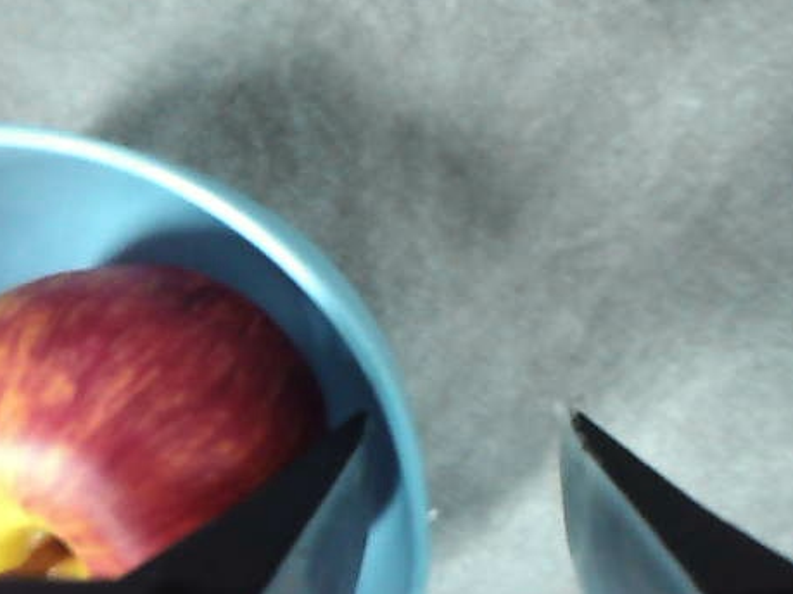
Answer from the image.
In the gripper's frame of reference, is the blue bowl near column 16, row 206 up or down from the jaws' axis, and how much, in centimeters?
It's 3.4 centimeters up.

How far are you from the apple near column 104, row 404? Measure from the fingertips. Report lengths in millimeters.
The apple near column 104, row 404 is 58 millimeters away.

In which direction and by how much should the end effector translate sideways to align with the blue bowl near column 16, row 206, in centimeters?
Around 8.2 centimeters left.

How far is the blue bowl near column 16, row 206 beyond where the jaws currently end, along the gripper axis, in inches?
0.8 inches or so.

